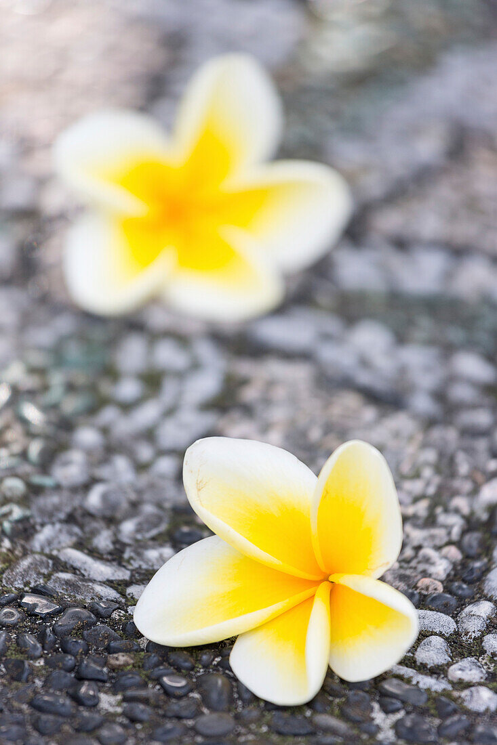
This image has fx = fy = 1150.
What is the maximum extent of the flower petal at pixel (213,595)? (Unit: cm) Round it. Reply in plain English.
I make the flower petal at pixel (213,595) about 4 cm.
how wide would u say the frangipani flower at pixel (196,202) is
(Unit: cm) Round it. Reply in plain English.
Somewhere near 7 cm.
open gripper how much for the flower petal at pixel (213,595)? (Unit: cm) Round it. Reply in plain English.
Maybe 2 cm.
